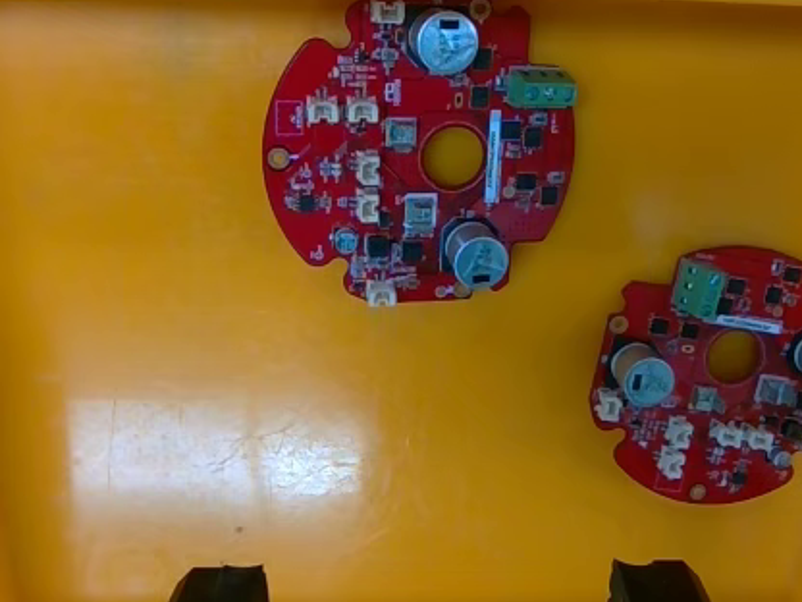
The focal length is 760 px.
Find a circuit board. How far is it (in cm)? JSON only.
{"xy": [654, 371], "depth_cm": 23.1}
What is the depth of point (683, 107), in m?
0.228
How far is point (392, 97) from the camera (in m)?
0.211
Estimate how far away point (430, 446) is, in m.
0.266
